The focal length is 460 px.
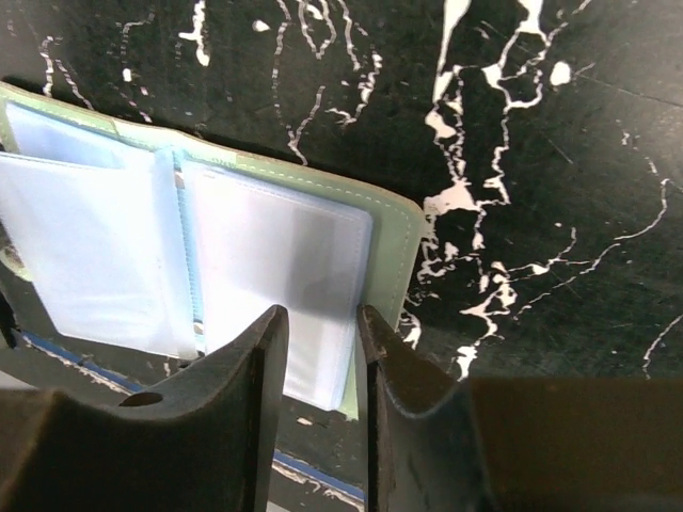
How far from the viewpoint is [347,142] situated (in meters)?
0.126

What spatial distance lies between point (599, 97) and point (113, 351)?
0.251 meters

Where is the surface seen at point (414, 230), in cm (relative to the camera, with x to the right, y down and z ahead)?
(2.1, -0.7, 13.2)

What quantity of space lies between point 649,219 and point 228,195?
0.379 feet

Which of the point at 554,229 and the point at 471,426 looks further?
the point at 554,229

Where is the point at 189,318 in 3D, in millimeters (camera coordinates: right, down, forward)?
(-60, 25, 182)

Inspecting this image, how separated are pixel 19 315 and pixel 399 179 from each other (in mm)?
258

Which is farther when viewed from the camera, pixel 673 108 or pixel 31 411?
pixel 673 108

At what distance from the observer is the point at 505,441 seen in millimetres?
33

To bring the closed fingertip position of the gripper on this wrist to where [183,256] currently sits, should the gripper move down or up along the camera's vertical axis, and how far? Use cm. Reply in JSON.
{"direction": "up", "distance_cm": 1.9}

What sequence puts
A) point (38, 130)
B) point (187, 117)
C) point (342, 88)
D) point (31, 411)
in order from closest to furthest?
1. point (31, 411)
2. point (342, 88)
3. point (187, 117)
4. point (38, 130)

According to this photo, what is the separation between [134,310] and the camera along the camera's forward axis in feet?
0.582

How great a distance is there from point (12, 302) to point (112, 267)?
152 millimetres

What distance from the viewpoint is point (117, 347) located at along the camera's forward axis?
24.8 centimetres

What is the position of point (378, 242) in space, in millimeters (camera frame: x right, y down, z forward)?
(11, -4, 138)

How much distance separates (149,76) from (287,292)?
0.080 meters

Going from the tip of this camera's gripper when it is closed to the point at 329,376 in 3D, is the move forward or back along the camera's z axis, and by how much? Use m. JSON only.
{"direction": "forward", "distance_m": 0.026}

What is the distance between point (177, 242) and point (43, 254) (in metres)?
0.047

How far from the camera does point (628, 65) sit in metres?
0.094

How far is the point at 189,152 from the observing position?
0.145 metres

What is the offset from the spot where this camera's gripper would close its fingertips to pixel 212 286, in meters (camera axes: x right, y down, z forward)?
(-0.039, -0.008, 0.020)

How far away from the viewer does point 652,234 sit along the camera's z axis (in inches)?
4.36

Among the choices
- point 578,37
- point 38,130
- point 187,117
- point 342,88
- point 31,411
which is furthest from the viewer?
point 38,130

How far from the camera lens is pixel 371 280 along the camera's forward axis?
14.6 centimetres

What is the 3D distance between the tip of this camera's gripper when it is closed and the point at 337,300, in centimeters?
0.9

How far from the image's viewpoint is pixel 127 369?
25.8 cm

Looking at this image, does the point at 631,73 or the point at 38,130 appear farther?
the point at 38,130
